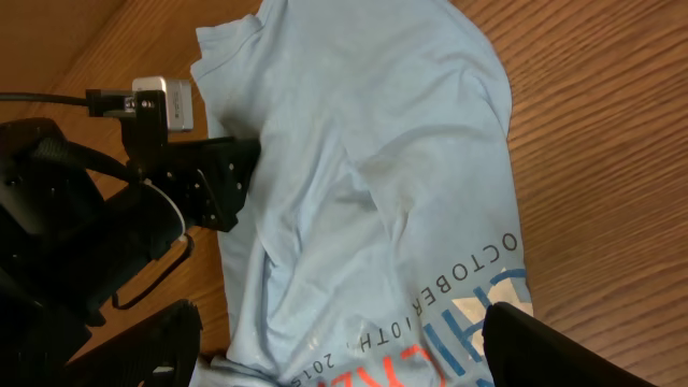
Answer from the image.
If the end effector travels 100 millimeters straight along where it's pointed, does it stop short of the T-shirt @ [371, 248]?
Yes
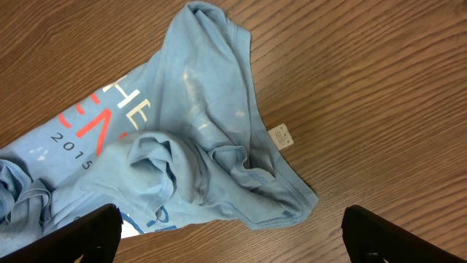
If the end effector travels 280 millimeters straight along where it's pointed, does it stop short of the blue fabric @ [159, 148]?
No
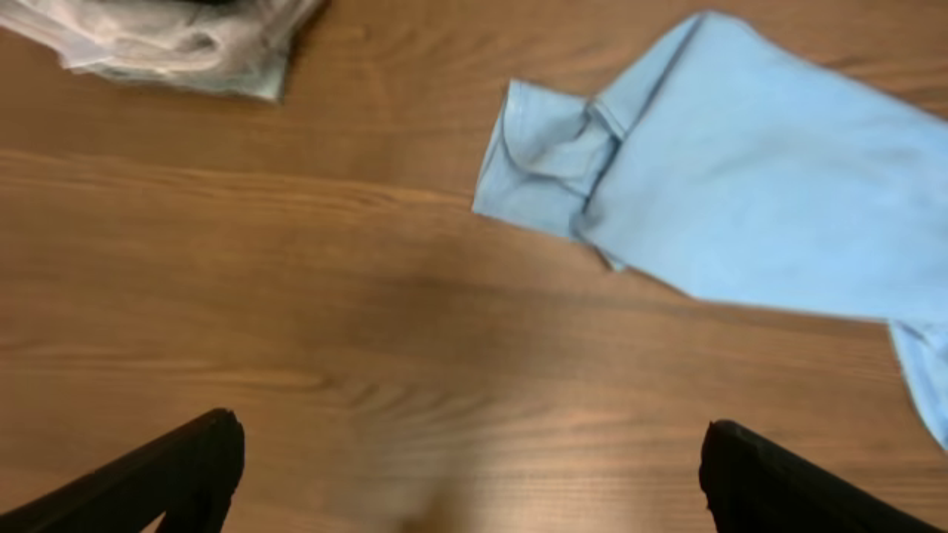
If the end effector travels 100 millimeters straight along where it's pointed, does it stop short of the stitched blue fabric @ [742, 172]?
Yes
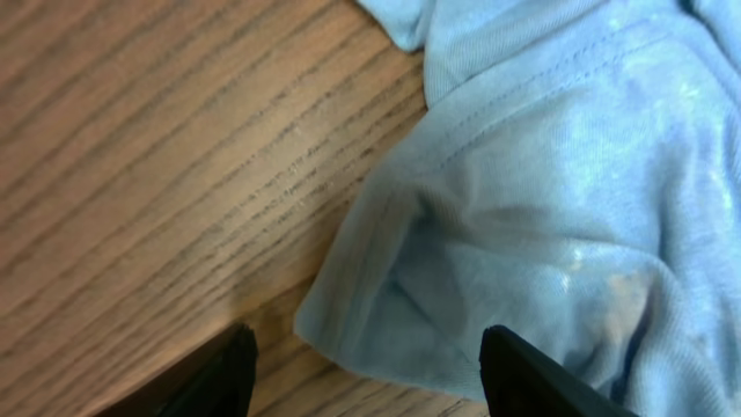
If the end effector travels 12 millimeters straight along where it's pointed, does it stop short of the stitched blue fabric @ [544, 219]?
Yes
